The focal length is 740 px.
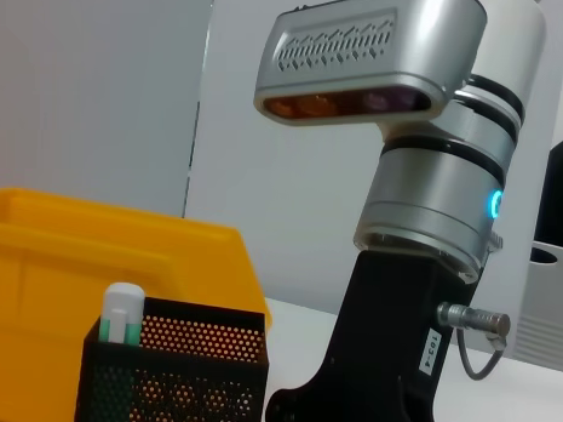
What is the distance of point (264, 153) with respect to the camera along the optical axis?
34.57 inches

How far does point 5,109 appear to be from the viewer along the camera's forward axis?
58.3cm

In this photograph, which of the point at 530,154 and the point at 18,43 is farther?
the point at 530,154

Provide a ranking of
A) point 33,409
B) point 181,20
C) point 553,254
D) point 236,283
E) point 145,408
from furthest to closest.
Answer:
1. point 553,254
2. point 181,20
3. point 236,283
4. point 33,409
5. point 145,408

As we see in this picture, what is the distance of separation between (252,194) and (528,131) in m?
0.318

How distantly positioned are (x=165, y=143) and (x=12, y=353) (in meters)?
0.437

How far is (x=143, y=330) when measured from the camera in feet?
1.144

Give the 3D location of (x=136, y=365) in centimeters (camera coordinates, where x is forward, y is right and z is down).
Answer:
(27.5, -5.4, 5.7)

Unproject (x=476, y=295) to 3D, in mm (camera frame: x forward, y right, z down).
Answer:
(841, 218, 94)

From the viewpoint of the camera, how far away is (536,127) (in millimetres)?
813

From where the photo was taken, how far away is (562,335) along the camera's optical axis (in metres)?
1.601

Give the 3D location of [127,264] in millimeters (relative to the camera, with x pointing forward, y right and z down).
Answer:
(400, -84, 29)

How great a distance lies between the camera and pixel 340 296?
87.2 centimetres

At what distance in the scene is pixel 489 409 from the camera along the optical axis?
0.595 meters

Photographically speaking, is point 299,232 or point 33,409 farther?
point 299,232

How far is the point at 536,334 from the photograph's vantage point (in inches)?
64.53

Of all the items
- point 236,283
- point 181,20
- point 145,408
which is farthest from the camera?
point 181,20

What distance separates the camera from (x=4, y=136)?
587 millimetres

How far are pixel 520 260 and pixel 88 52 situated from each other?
19.96 inches

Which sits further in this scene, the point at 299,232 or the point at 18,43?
the point at 299,232

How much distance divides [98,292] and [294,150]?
489 mm

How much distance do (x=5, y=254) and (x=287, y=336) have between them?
0.340 metres

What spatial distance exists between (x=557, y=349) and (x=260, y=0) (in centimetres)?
110.9
